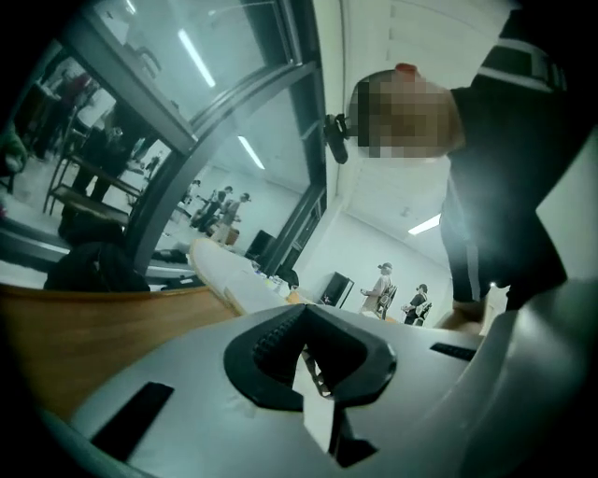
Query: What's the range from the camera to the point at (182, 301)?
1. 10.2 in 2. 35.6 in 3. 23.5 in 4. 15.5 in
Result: 1
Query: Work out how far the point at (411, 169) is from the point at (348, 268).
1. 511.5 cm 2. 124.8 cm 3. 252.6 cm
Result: 3
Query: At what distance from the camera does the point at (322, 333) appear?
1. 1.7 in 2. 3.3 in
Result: 2
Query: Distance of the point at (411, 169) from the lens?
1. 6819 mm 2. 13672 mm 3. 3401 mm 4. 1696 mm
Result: 4
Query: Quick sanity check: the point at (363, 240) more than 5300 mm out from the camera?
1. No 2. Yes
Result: 1
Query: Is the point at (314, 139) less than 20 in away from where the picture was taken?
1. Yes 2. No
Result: 2
